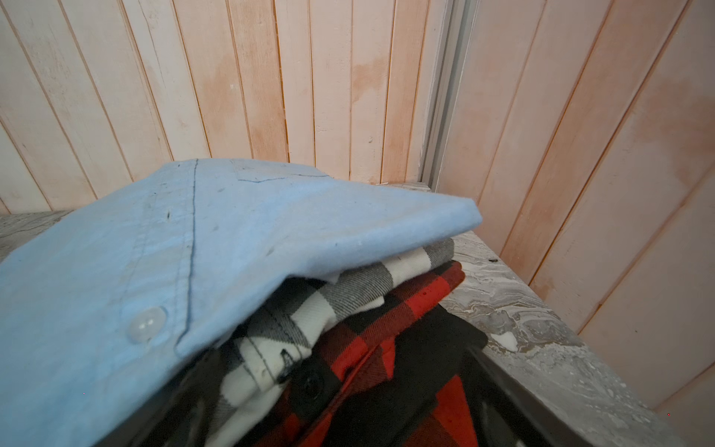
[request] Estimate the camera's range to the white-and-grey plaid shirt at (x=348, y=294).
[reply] around 12.4 centimeters
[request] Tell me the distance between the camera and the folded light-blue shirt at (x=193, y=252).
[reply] around 12.4 centimeters
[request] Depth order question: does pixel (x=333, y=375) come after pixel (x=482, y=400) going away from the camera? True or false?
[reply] true
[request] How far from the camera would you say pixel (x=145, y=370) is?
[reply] around 7.9 centimeters
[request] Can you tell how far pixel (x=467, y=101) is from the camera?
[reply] around 40.9 centimeters
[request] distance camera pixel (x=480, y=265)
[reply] around 30.7 centimeters
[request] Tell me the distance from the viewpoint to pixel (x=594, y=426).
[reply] around 17.6 centimeters
